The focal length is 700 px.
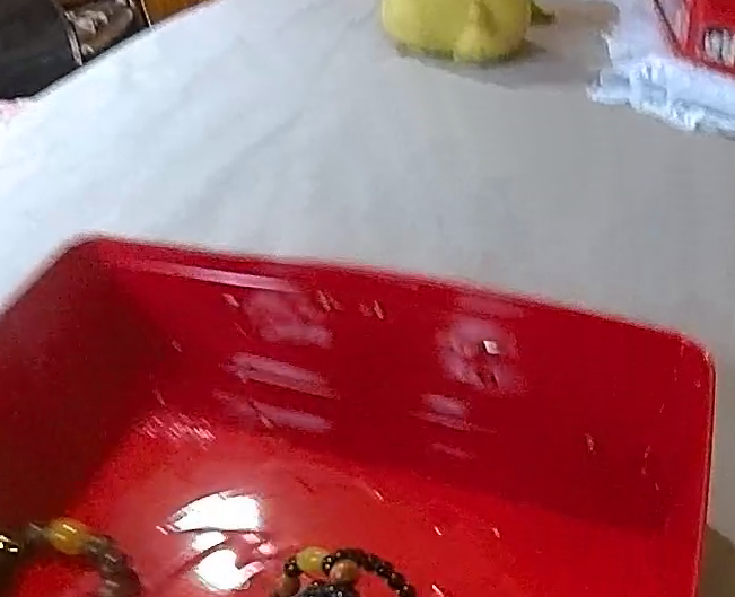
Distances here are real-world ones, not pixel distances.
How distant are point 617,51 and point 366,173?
0.968 feet

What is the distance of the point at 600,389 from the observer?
0.21 meters

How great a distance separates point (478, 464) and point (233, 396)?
104 mm

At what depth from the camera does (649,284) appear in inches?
12.60

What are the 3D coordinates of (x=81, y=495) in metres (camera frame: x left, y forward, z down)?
(0.114, 0.250, 0.075)

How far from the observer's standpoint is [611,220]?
1.196 ft

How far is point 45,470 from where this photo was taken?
25.7cm

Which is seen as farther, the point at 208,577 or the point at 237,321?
the point at 237,321

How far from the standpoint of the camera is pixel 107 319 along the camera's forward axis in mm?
287

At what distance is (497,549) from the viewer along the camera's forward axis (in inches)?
8.53

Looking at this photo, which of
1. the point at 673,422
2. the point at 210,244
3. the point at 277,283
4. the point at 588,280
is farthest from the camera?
the point at 210,244

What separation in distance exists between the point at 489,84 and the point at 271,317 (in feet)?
1.14

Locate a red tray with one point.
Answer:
(688, 446)

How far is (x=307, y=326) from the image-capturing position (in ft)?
0.83

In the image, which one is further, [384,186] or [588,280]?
[384,186]

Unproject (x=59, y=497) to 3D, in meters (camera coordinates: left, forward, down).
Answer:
(0.124, 0.249, 0.075)

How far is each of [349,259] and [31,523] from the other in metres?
0.20

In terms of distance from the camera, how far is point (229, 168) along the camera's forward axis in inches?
17.44
